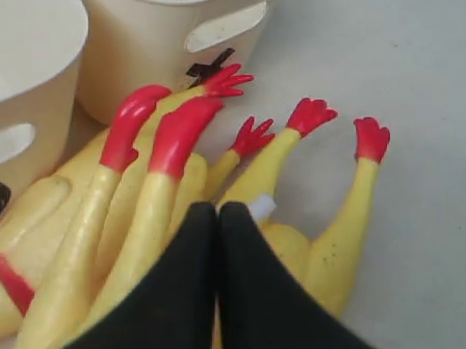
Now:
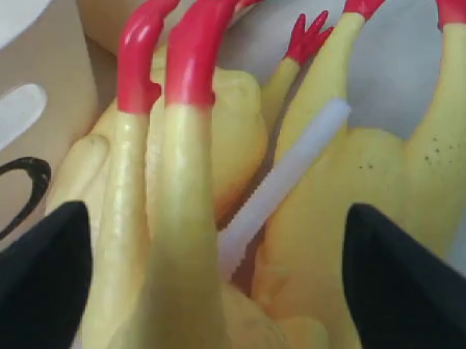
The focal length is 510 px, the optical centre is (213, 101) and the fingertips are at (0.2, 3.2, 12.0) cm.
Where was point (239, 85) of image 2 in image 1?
[193, 165]
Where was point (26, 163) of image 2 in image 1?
out of view
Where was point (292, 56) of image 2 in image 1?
[236, 149]
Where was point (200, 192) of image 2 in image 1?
[158, 241]
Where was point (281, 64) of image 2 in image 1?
[225, 154]
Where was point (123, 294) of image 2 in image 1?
[63, 314]
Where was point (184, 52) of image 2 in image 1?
[172, 135]
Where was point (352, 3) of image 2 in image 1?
[293, 121]
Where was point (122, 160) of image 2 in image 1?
[91, 204]
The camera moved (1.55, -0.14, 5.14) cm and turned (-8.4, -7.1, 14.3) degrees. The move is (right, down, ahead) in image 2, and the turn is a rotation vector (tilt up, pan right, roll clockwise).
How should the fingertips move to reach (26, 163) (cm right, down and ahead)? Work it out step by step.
In image 1: out of view, so can't triangulate
Estimated depth ≈ 23.3 cm
Right of the camera = (x − centre x) × depth / focal length = (26 − 213) × 23.3 / 510 = -8.5 cm
Down from the camera = (y − centre y) × depth / focal length = (163 − 101) × 23.3 / 510 = 2.8 cm
From the fingertips = (right, down, depth) − fingertips = (-8.5, 2.8, 23.3) − (0.2, 3.2, 12.0) = (-8.7, -0.4, 11.3) cm
Between the fingers? no
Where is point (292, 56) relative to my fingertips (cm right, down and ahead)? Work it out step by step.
In image 1: (236, 149)
Lens distortion: small
Corrected for the turn = (236, 149) rotated by (8.4, 7.1, -14.3) degrees = (301, 60)
Disparity in x = 301 − 292 = 9 px, too small to triangulate
Estimated depth ≈ 34.0 cm
Right of the camera = (x − centre x) × depth / focal length = (292 − 213) × 34.0 / 510 = 5.3 cm
Down from the camera = (y − centre y) × depth / focal length = (56 − 101) × 34.0 / 510 = -3.0 cm
From the fingertips = (right, down, depth) − fingertips = (5.3, -3.0, 34.0) − (0.2, 3.2, 12.0) = (5.1, -6.2, 22.0) cm
Between the fingers? no
